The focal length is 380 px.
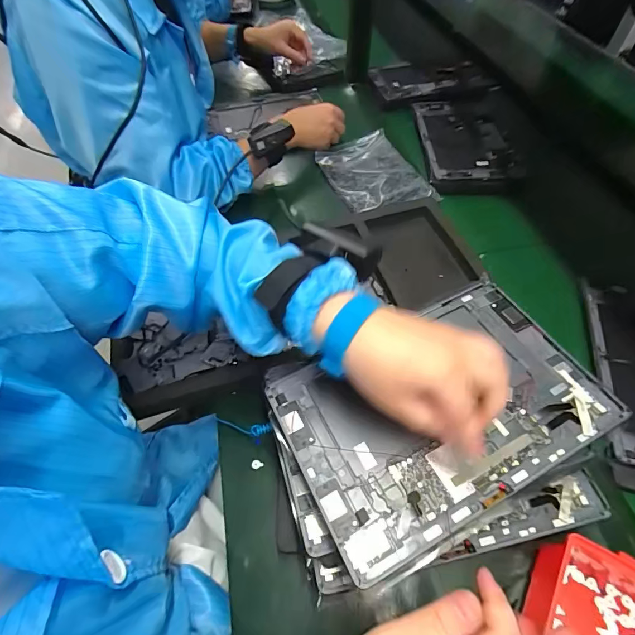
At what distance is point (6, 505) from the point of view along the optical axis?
15.8cm

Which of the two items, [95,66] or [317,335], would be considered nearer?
[317,335]

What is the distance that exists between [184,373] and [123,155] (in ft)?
1.041

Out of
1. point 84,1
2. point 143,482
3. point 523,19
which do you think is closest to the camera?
point 143,482

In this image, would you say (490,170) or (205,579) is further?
(490,170)

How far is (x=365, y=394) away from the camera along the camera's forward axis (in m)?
0.267

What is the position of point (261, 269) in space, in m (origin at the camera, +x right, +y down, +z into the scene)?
(-0.043, -0.037, 0.295)

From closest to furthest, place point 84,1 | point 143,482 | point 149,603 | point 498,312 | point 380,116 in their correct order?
point 149,603, point 143,482, point 498,312, point 84,1, point 380,116

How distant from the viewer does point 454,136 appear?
712 millimetres

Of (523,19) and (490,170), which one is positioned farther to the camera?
(523,19)

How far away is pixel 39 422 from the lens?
0.745ft

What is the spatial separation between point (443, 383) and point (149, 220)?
25.2 cm

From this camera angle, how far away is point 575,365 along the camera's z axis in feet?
1.099

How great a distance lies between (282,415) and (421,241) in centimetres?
35.1

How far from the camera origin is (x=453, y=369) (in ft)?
0.809

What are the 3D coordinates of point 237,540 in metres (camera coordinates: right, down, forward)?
(-0.078, 0.218, 0.372)

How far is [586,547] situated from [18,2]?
78.1 cm

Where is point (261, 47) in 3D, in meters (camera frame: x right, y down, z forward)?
(-0.117, -0.569, 0.804)

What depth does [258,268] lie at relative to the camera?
0.295m

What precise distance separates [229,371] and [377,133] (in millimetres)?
542

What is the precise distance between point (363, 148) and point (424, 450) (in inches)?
23.18

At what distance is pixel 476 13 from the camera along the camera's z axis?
1.161 metres

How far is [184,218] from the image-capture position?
32.5 cm
